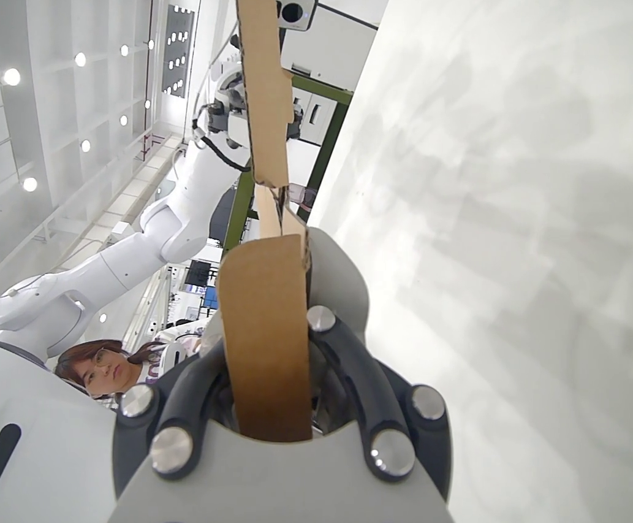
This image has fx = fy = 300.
Operator: Where along the depth axis is the carton at pixel column 264, row 91, counting from the camera? Measure in metres.
Robot: I'd estimate 0.111m.
Operator: Point column 128, row 308 or point column 393, row 263, which one's closer?
Robot: Point column 393, row 263 is in front.
Operator: What depth would a depth sensor at the camera report for point column 105, row 199? Measure in metres.
Robot: Somewhere near 5.356m.
Operator: How do point column 538, row 111 and point column 7, row 105 compare, which is closer to the camera?
Robot: The closer one is point column 538, row 111.
